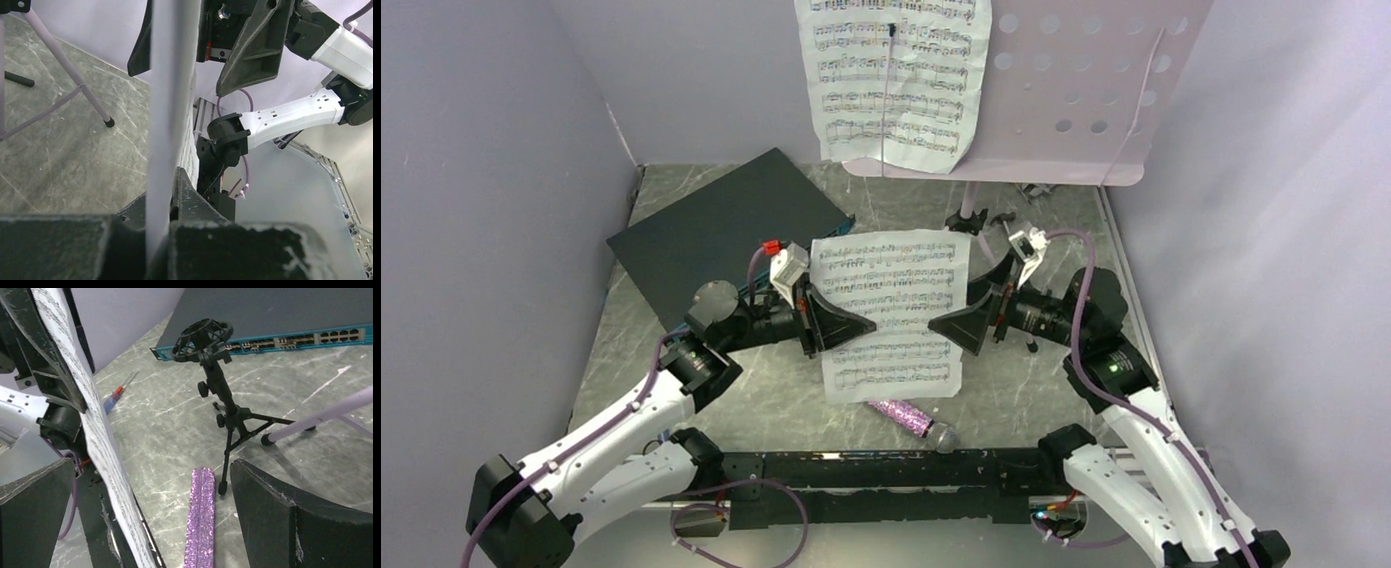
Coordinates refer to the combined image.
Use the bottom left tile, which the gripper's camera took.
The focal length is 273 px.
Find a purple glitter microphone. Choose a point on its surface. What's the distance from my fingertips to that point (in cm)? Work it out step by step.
Where the fingertips would meet: pixel (152, 463), depth ≈ 14.9 cm
Purple glitter microphone: pixel (199, 525), depth ≈ 38.4 cm
Ahead = object depth - fingertip depth = 38.4 - 14.9 = 23.5 cm
Right of the fingertips ≈ 5.8 cm
Down from the fingertips ≈ 11.7 cm
Distance = √(ahead² + right² + down²) = √(23.5² + 5.8² + 11.7²) = 26.9 cm
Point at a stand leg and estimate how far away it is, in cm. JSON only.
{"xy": [355, 399], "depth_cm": 23.4}
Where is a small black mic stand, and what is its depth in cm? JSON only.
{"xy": [217, 388], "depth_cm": 35.0}
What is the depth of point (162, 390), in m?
0.64
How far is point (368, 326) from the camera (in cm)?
42.2
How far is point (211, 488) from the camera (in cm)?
41.9
